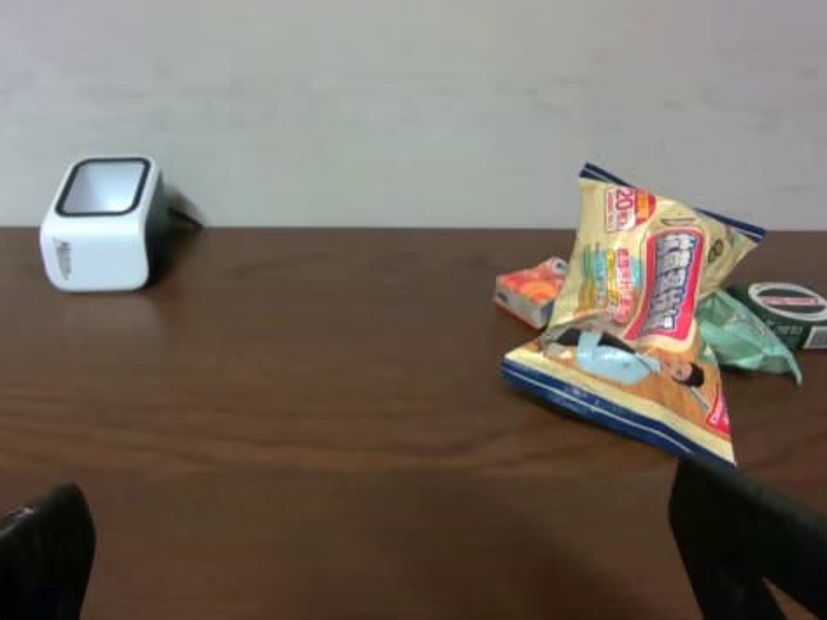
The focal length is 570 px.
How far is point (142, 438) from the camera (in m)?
0.344
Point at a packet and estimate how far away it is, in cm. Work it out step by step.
Position in the image: (745, 344)
Opposite edges: (725, 365), (767, 327)
Apparent span = sqrt((767 - 725)**2 + (365 - 327)**2) = 57 px
Real span ~ 3.9 cm
Depth = focal length * real span / apparent span = 570 * 3.9 / 57 = 39.0 cm
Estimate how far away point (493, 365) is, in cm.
40.8
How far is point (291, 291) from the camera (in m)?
0.501
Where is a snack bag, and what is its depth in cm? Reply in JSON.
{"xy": [621, 361], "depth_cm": 32.4}
